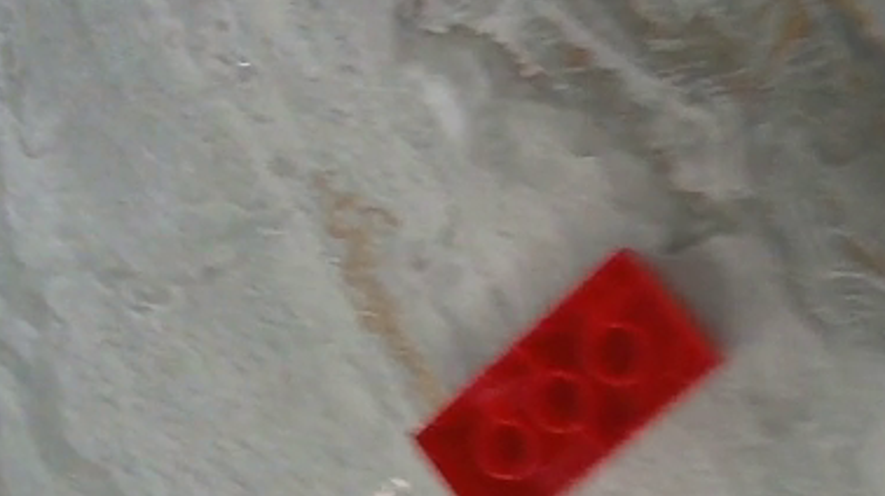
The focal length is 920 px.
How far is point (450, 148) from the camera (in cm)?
22.8
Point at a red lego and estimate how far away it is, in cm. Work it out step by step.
Pixel: (567, 394)
Opposite edges: (452, 487), (680, 297)
Size in the image = √((680 − 452)² + (487 − 297)²) = 297 px
True size ≈ 6.5 cm
Depth = focal length × true size / size in the image = 920 × 6.5 / 297 = 20.1 cm
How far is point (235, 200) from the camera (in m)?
0.25
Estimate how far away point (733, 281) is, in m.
0.20
